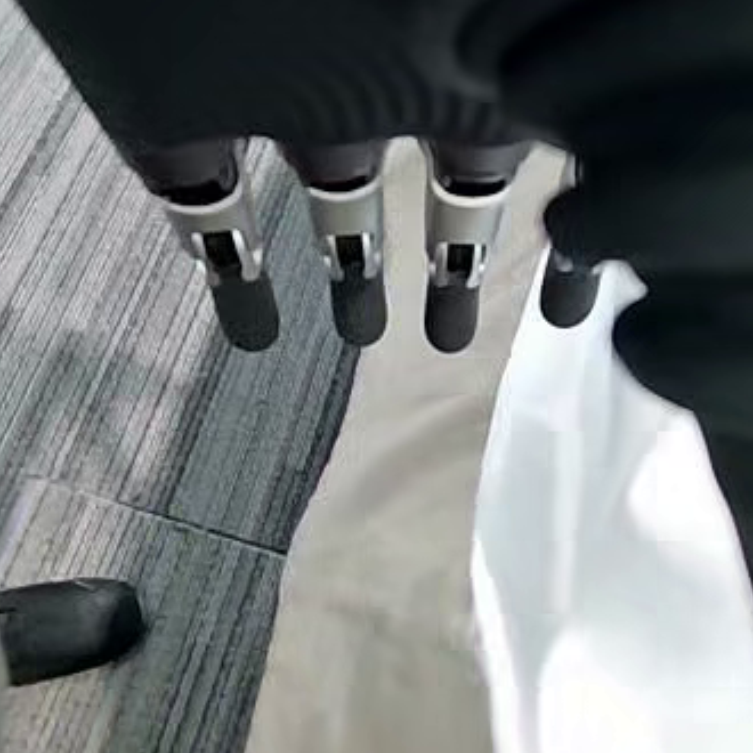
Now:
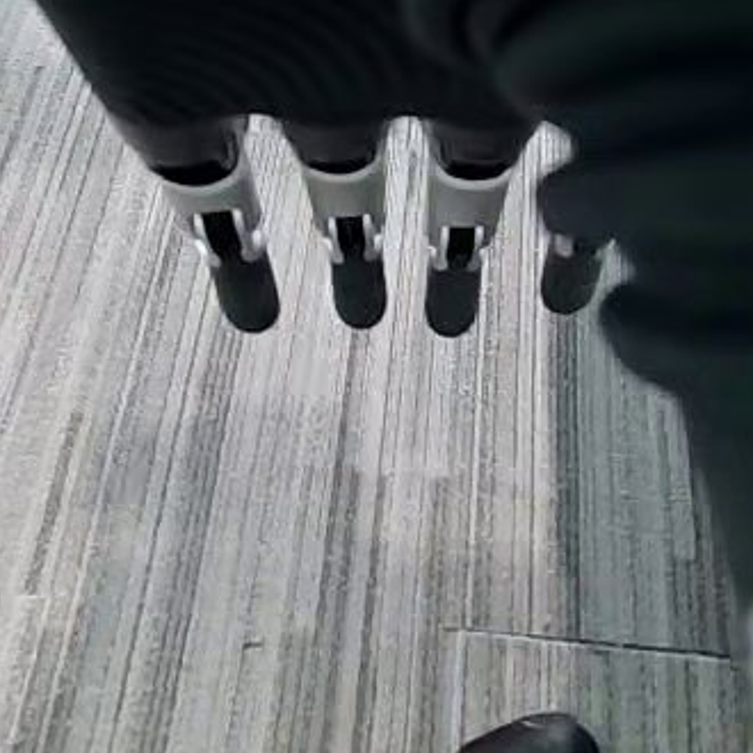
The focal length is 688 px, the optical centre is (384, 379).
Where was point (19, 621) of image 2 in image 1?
out of view
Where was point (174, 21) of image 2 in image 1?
on the gripper
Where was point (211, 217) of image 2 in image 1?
on the gripper
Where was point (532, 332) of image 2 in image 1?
hidden
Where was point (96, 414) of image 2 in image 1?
out of view
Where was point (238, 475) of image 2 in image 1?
out of view
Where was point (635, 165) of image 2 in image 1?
on the gripper
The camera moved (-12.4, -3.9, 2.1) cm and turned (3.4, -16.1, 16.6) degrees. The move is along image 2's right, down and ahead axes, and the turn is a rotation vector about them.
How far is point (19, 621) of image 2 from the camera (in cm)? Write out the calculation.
Same point in image 1: out of view, so can't triangulate
Depth by eye: about 50.6 cm
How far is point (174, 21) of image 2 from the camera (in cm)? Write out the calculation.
Same point in image 1: it moves with the camera, so can't triangulate
Depth by eye: about 7.3 cm
